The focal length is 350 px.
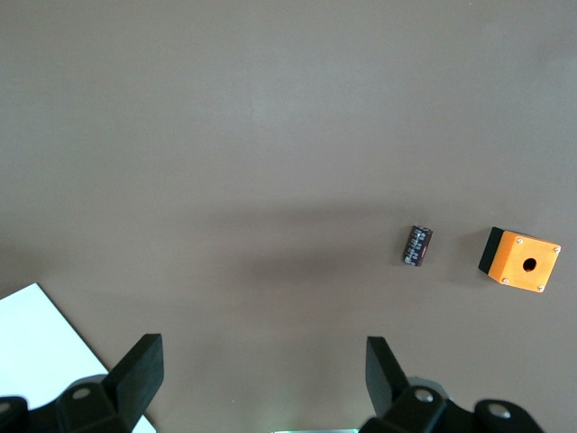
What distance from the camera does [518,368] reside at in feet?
2.034

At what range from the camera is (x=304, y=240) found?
574mm

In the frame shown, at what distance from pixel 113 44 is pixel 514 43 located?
596 millimetres

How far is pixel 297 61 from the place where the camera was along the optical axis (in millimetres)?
519

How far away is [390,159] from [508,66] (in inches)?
8.60

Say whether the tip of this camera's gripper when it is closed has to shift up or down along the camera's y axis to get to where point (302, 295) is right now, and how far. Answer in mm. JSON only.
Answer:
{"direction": "down", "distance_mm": 72}

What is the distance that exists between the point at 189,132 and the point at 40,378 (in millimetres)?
427

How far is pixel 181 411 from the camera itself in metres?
0.641

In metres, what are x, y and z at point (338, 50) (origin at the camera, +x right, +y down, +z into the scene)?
(0.071, -0.248, 0.516)

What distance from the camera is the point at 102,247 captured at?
580 millimetres

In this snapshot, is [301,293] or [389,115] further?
[301,293]

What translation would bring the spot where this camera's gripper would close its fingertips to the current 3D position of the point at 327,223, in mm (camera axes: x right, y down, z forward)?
(71, -51, 405)

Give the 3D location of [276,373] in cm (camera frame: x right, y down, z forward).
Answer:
(-2.6, 27.8, 62.4)

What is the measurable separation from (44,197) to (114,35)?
279 mm

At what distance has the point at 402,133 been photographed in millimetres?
539

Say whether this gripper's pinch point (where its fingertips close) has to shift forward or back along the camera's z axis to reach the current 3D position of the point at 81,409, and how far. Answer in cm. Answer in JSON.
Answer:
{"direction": "back", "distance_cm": 6.4}

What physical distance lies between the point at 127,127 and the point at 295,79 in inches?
10.63

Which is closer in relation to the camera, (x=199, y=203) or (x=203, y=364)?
(x=199, y=203)

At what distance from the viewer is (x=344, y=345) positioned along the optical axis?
0.612m

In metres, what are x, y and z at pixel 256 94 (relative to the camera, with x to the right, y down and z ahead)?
(-0.052, -0.188, 0.529)

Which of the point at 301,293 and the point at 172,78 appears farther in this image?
the point at 301,293

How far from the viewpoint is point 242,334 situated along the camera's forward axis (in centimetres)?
60.9

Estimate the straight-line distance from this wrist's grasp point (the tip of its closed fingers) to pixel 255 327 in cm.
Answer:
46.5

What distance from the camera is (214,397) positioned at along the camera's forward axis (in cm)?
63.5

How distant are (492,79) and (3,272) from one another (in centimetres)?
85.5
